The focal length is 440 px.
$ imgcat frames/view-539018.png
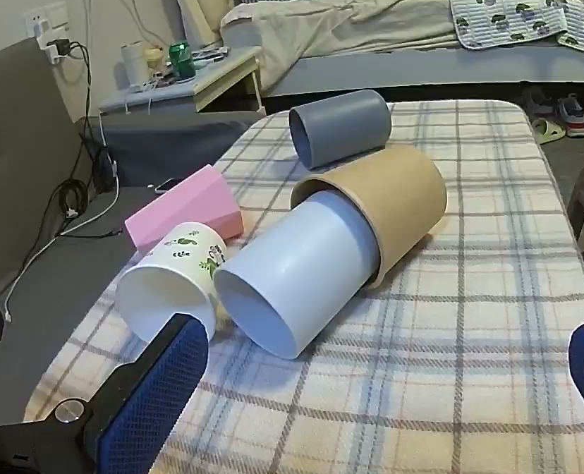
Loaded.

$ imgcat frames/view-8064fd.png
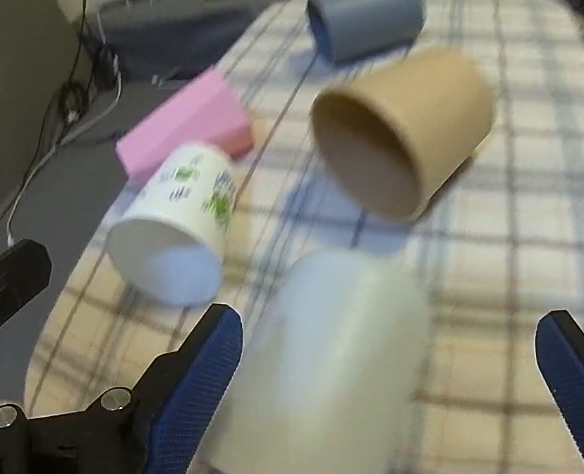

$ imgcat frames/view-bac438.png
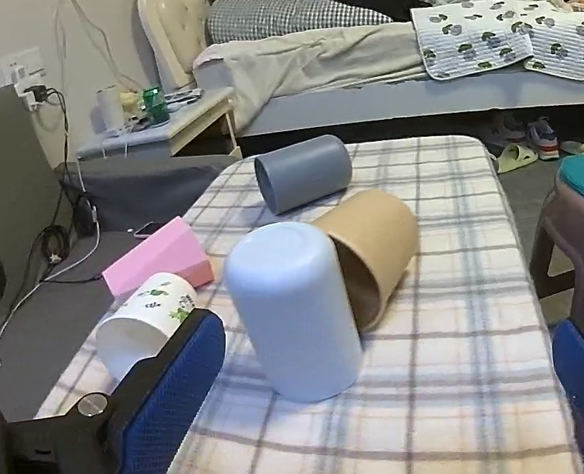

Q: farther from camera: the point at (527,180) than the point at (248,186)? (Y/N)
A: Y
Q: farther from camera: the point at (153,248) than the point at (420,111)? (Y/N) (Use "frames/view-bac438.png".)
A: N
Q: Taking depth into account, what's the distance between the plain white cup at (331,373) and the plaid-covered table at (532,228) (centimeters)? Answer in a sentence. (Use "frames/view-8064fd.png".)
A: I get 16.3 cm.
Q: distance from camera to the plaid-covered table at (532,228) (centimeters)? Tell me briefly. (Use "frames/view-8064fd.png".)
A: Roughly 22.8 cm.
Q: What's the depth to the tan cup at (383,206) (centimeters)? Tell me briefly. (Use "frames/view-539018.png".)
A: Close to 27.3 cm.
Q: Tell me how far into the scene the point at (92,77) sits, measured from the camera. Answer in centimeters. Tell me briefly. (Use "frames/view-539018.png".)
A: Roughly 122.7 cm.
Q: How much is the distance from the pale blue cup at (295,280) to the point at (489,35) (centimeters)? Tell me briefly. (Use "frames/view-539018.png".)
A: About 137.7 cm.
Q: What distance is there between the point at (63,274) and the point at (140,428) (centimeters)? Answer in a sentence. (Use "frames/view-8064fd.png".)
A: The distance is about 62.8 cm.
